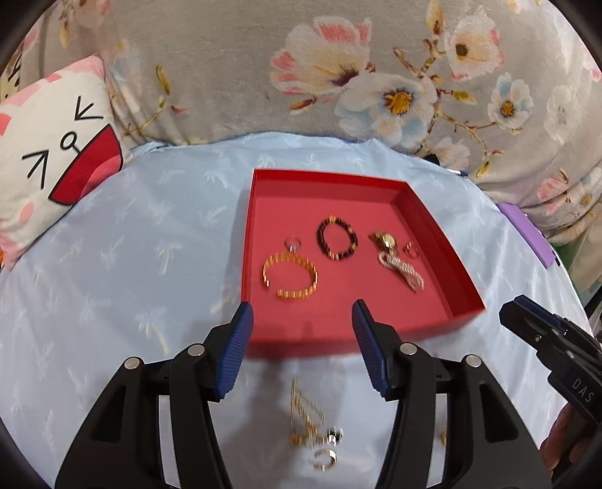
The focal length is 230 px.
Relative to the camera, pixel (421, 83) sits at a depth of 33.5 cm.
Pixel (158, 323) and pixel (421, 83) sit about 57.0 cm from each other.
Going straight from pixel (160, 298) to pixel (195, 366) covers 17.5 cm.
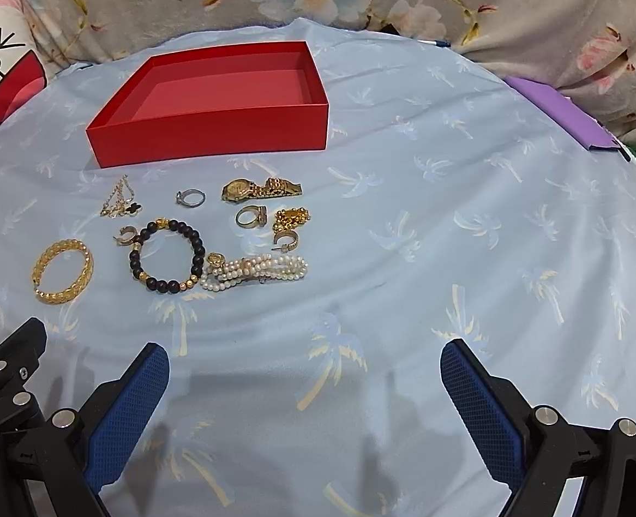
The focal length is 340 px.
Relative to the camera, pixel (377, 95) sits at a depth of 41.7 cm.
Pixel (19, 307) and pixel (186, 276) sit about 14.6 cm from each other.
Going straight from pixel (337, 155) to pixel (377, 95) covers 17.1 cm.
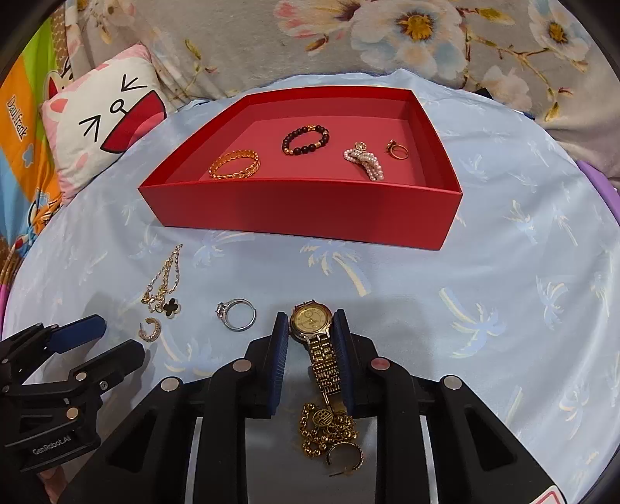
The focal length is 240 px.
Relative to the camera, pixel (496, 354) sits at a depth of 9.9 cm.
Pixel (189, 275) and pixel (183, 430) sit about 12.4 cm from each other.
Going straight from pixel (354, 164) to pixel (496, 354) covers 19.9 cm.
